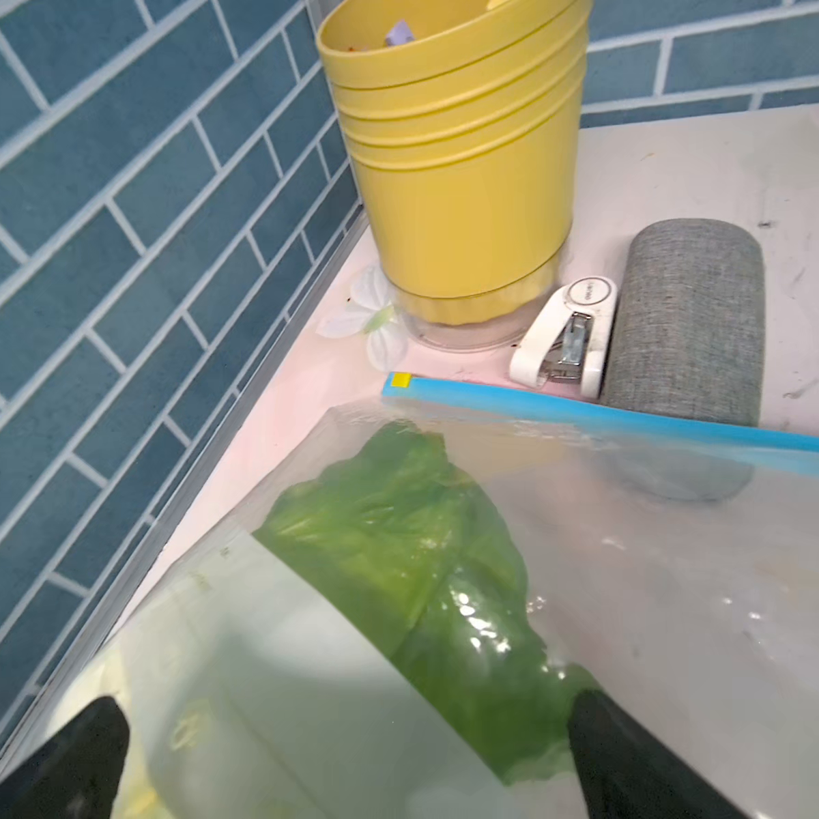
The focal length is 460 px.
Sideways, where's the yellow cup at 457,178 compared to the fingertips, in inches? 1.9in right.
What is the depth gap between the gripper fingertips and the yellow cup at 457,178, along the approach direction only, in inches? 6.4in.
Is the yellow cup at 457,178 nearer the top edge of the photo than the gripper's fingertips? Yes.
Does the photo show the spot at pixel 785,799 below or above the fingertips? Below.
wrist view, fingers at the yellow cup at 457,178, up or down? Up.
